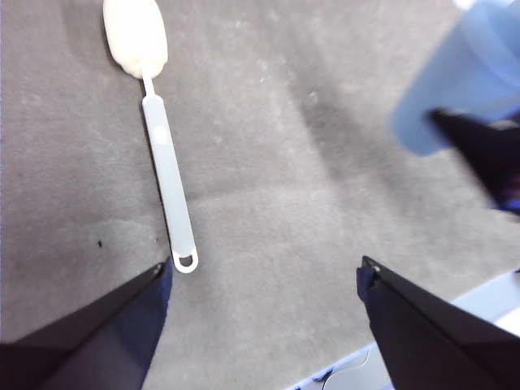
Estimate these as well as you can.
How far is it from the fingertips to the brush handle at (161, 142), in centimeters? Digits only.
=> 22.7
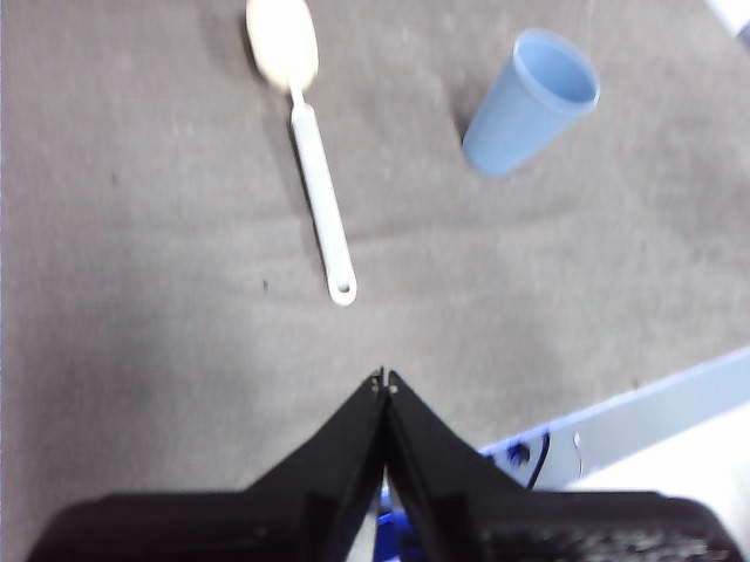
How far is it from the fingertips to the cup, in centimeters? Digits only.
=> 34.6
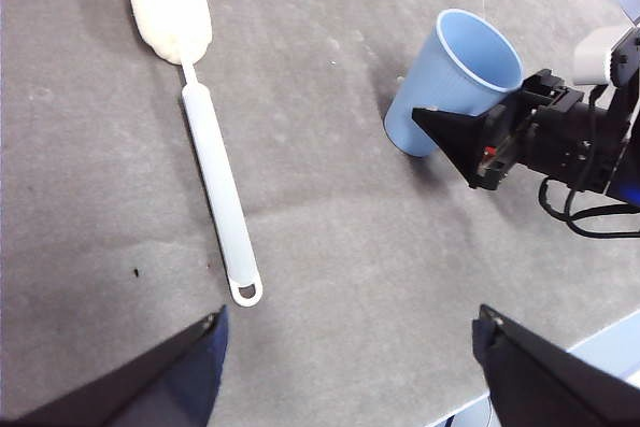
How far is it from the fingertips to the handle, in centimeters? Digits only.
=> 21.9
